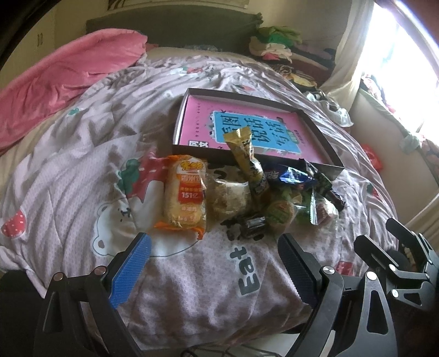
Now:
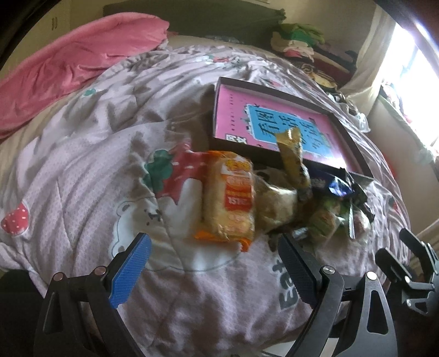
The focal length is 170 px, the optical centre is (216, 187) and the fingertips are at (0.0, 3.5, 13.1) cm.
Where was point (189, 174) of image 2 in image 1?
[153, 177]
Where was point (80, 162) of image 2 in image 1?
[67, 174]
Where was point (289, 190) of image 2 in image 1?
[238, 183]
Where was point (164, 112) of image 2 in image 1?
[136, 126]
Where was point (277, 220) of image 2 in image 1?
[230, 210]
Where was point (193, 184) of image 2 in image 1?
[156, 184]
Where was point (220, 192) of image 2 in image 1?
[175, 189]
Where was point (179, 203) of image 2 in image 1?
[144, 201]
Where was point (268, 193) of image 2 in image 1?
[218, 187]
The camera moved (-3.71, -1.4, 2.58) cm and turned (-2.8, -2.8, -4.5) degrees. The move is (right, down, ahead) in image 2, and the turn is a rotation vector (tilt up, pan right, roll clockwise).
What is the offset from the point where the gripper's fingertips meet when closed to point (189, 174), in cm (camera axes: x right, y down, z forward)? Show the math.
Match in image 1: (153, 177)
Lens distortion: too large to triangulate
Depth by eye ≈ 16.5 cm
Right of the camera = (x − centre x) × depth / focal length = (189 − 216) × 16.5 / 170 = -2.6 cm
Down from the camera = (y − centre y) × depth / focal length = (174 − 187) × 16.5 / 170 = -1.3 cm
Offset = (right, down, depth) − fingertips = (-2.6, -1.3, 16.5) − (0.0, 3.5, 13.1) = (-2.6, -4.8, 3.4) cm
Is that point where the fingertips would close? no
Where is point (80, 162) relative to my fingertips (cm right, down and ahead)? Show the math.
Match in image 1: (67, 174)
Lens distortion: too large to triangulate
Depth by eye ≈ 15.5 cm
Right of the camera ≈ -16.4 cm
Down from the camera ≈ -3.1 cm
Offset = (right, down, depth) − fingertips = (-16.4, -3.1, 15.5) − (0.0, 3.5, 13.1) = (-16.4, -6.6, 2.4) cm
Is that point where the fingertips would close? no
